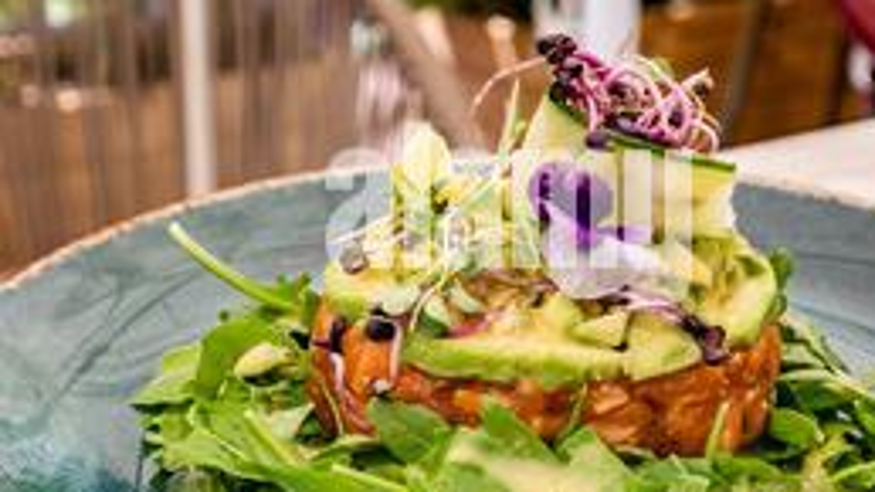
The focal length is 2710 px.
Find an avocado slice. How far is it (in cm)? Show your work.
Location: (513, 357)
Edge pixels: (405, 351), (622, 364)
Size in the image = √((622 - 405)² + (364 - 351)²) = 217 px
Physical size ≈ 5.3 cm
Depth = focal length · physical size / size in the image = 2710 · 5.3 / 217 = 66.2 cm
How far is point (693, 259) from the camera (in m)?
0.688
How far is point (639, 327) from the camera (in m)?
0.671
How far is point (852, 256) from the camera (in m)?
0.839
